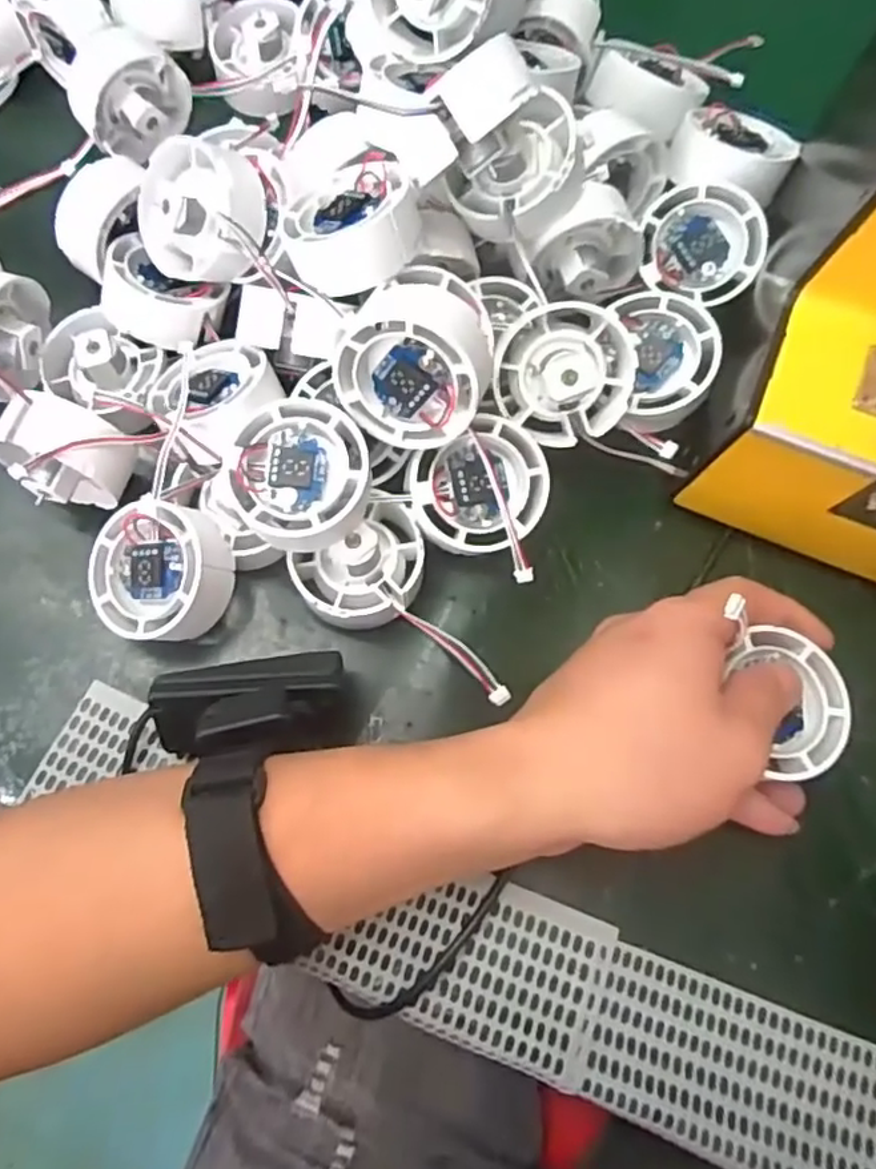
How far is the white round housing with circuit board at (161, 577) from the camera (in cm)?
30.0
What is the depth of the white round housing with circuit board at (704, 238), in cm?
33.8
